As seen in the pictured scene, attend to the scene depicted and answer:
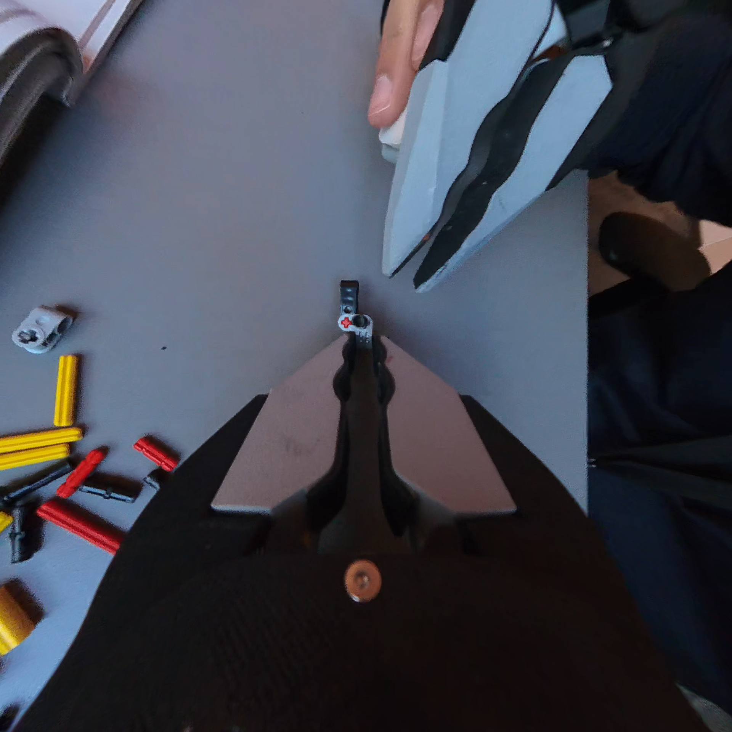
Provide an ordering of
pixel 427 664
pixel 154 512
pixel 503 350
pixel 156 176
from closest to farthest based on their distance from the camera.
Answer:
pixel 427 664 → pixel 154 512 → pixel 156 176 → pixel 503 350

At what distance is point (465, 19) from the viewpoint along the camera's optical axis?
8.7 cm

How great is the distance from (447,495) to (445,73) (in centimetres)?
11.8

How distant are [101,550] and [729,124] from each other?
1.524 ft

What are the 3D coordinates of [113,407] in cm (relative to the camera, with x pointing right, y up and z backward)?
(-9.0, -1.5, -11.0)

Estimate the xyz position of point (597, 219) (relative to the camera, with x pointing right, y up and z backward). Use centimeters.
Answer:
(49.1, 31.0, -65.2)

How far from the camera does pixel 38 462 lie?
0.321 ft

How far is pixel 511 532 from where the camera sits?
60mm

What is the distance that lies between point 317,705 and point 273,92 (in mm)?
224

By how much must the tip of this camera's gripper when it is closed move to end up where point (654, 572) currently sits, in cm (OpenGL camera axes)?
(20.5, -16.2, -6.6)

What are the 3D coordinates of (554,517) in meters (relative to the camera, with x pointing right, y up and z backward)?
(0.039, -0.031, -0.063)

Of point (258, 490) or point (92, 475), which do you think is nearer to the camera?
point (258, 490)

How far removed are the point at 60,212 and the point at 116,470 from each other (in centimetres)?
9.6

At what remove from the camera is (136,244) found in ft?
0.40

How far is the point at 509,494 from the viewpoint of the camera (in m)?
0.07

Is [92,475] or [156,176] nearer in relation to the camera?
[92,475]

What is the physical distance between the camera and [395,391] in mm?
97

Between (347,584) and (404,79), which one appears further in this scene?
(404,79)

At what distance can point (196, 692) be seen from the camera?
39 millimetres

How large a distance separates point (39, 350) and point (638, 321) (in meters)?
0.41

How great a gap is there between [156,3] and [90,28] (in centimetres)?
3.8

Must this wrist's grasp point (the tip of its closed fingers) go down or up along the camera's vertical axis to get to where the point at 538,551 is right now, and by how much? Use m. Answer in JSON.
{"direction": "down", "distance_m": 0.050}

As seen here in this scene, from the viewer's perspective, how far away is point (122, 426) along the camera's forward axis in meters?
0.11

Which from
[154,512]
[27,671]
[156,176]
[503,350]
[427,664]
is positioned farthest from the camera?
[503,350]

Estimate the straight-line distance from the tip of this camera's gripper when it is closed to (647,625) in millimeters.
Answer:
310

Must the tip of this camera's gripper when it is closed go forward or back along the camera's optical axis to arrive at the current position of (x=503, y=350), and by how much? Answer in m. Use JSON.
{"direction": "forward", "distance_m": 0.049}

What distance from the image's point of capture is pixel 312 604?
47 millimetres
